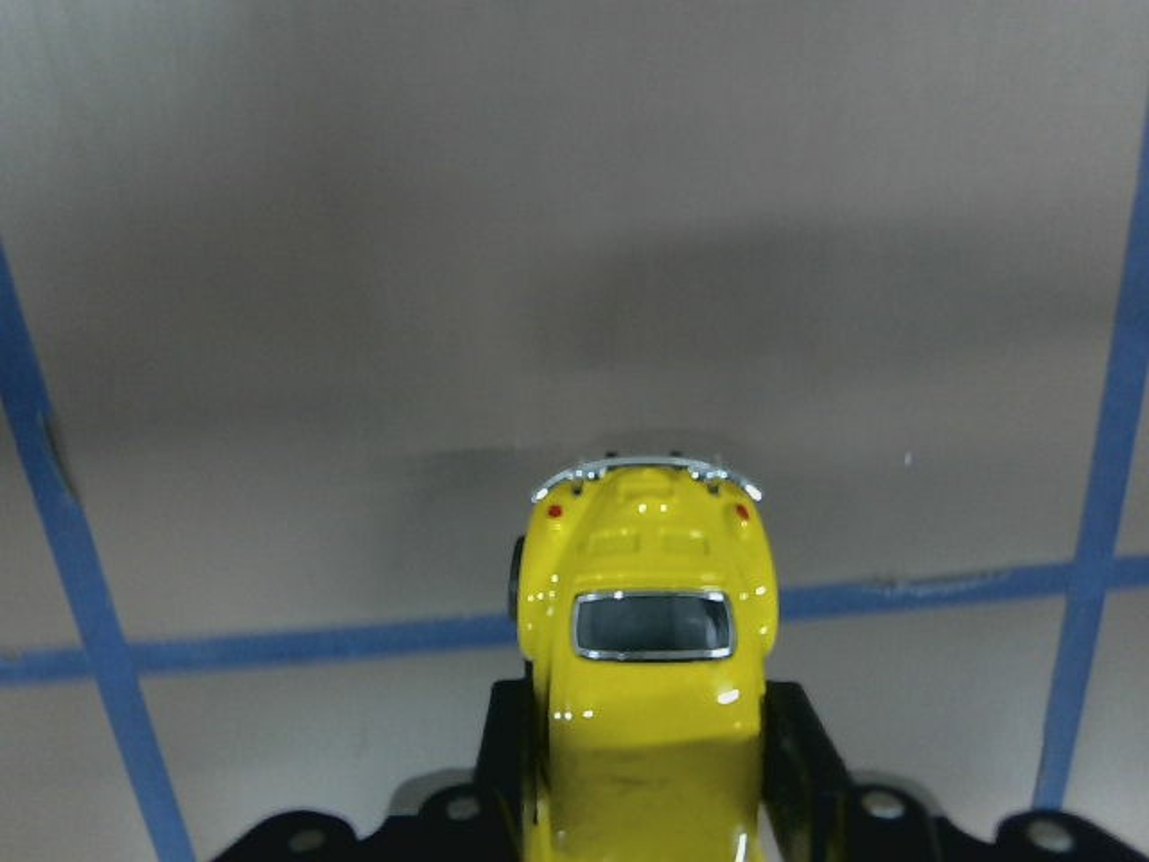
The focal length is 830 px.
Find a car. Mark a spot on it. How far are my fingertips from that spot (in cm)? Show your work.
Where the fingertips would meet: pixel (643, 732), depth ≈ 16.0 cm
Car: pixel (643, 591), depth ≈ 13.3 cm
Ahead = object depth − fingertip depth = 13.3 − 16.0 = -2.7 cm
Right of the fingertips ≈ -0.2 cm
Down from the fingertips ≈ -3.2 cm
Distance = √(ahead² + right² + down²) = √((-2.7)² + (-0.2)² + (-3.2)²) = 4.2 cm
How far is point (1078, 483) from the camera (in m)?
0.208
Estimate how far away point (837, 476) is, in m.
0.203
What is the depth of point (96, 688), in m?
0.213
